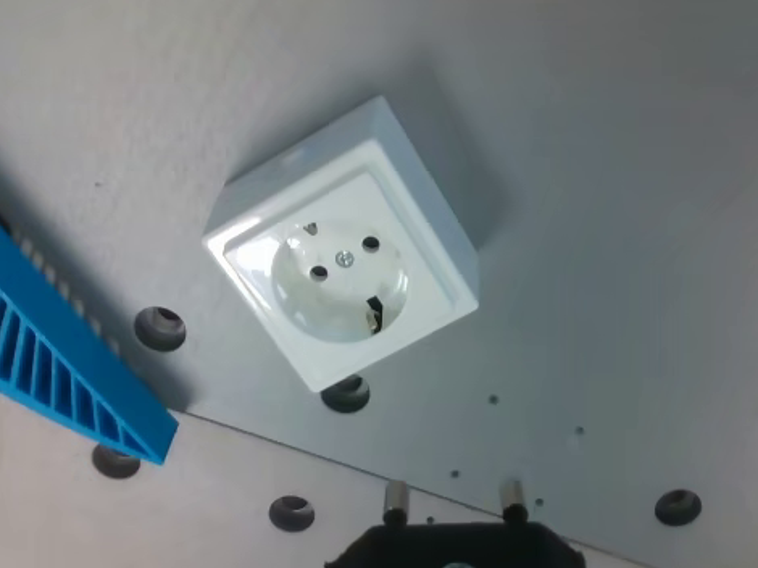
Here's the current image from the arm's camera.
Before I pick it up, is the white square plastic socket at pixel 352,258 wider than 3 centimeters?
yep
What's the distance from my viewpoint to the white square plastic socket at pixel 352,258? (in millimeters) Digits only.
302
